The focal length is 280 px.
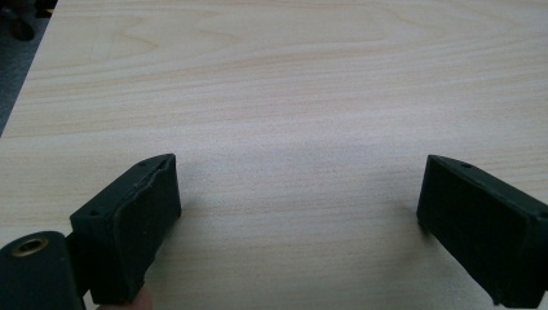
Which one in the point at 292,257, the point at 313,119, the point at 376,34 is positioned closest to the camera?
the point at 292,257

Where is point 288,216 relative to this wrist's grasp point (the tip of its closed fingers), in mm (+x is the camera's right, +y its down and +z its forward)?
(-5, 16, -10)

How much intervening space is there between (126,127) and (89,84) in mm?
32

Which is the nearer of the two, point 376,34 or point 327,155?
point 327,155

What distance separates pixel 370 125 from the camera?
0.394 feet

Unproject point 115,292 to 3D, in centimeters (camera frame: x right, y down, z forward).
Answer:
(-3.5, 3.1, 6.2)

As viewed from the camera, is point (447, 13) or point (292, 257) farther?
point (447, 13)

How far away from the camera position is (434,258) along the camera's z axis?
0.095 meters

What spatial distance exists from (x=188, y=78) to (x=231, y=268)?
88mm

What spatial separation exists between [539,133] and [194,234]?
14.8cm

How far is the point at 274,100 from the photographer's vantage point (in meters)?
0.126

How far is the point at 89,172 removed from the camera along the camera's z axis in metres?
0.111

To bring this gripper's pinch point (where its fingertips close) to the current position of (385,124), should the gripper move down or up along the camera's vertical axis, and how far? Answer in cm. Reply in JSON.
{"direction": "up", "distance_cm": 2.0}

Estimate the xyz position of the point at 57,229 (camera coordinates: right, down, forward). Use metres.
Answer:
(-0.078, 0.027, 0.101)

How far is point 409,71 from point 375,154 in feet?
0.166

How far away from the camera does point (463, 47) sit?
140 millimetres

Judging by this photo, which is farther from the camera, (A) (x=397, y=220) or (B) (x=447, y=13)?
(B) (x=447, y=13)

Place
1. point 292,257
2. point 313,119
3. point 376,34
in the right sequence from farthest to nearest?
point 376,34, point 313,119, point 292,257

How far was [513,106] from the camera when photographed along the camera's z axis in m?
0.125

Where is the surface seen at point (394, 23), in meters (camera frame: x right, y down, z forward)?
(0.065, -0.069, 0.148)

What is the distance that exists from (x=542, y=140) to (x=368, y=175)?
77mm

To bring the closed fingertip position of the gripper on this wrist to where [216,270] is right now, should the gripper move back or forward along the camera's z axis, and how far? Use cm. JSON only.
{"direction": "back", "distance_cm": 1.9}

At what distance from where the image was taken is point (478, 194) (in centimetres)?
6.8

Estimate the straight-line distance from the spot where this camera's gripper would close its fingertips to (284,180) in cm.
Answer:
0.8

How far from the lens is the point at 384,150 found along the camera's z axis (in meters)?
0.115

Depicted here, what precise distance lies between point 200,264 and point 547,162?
140 millimetres

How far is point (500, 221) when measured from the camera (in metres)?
0.062
